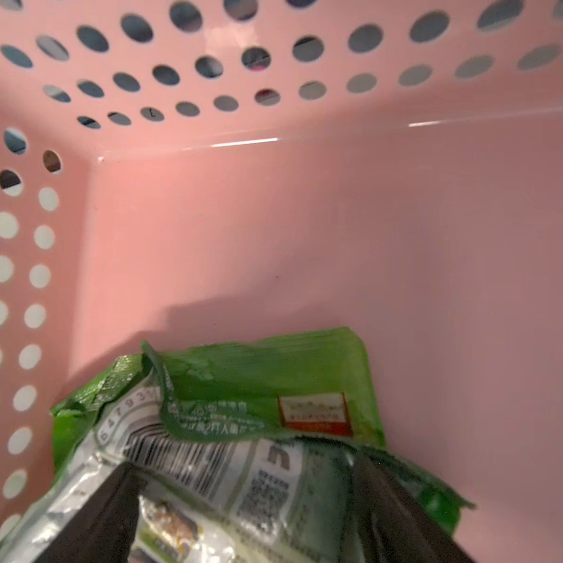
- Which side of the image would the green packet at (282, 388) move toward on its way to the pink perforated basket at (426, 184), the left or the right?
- right
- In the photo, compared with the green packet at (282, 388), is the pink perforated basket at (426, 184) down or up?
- up
